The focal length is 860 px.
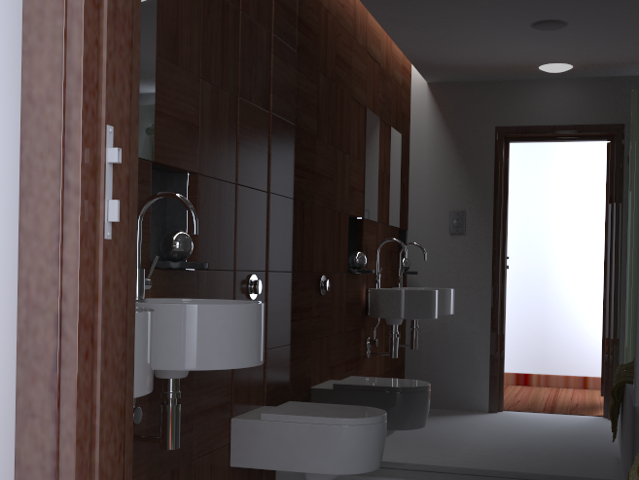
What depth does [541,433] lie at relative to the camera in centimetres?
342

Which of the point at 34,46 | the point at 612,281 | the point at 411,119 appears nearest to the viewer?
the point at 34,46

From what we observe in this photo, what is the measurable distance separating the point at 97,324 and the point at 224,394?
2113 millimetres

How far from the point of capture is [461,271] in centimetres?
355

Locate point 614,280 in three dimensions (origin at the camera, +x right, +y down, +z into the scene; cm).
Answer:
(117, 16, 336)

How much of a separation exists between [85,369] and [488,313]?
266 cm

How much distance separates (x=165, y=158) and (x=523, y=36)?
5.40 feet

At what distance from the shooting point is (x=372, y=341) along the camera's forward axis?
3.65 meters

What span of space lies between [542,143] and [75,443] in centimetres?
280

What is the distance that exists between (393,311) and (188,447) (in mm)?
1156

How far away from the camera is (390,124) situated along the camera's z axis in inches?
144

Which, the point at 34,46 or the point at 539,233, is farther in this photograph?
the point at 539,233

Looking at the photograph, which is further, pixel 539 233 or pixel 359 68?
pixel 359 68

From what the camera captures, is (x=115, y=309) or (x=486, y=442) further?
(x=486, y=442)

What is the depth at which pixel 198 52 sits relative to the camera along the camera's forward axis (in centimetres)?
291

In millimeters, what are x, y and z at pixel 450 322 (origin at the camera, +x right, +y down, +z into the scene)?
(546, 344, 3553)

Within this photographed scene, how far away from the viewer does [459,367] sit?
3533 mm

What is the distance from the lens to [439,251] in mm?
3580

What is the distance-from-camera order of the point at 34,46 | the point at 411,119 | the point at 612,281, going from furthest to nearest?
the point at 411,119 → the point at 612,281 → the point at 34,46

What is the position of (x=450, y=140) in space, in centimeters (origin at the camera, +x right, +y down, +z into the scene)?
(55, -41, 359)

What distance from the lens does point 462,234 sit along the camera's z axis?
11.7 ft

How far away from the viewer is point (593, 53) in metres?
3.43

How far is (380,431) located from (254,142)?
120 cm
